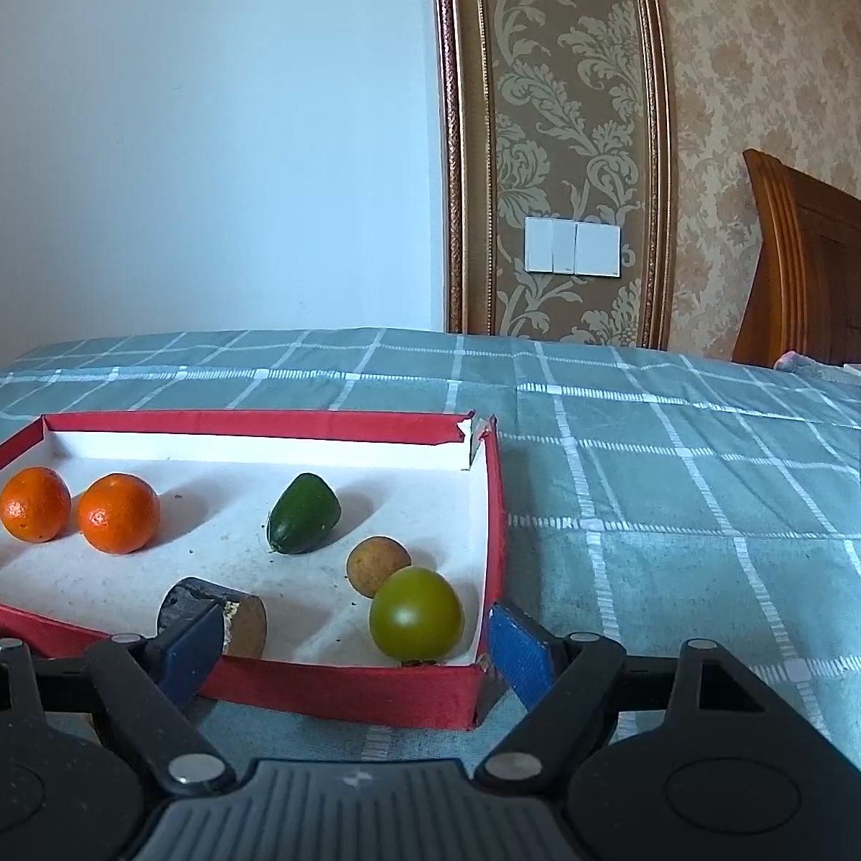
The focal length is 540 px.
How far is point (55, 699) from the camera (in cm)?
7.7
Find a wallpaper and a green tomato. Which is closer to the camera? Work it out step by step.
Wallpaper: pixel (567, 60), depth ≈ 59.9 cm
Green tomato: pixel (415, 613), depth ≈ 18.1 cm
Depths: 18.1 < 59.9
Answer: green tomato
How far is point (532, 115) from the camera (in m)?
0.647
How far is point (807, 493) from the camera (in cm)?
27.8
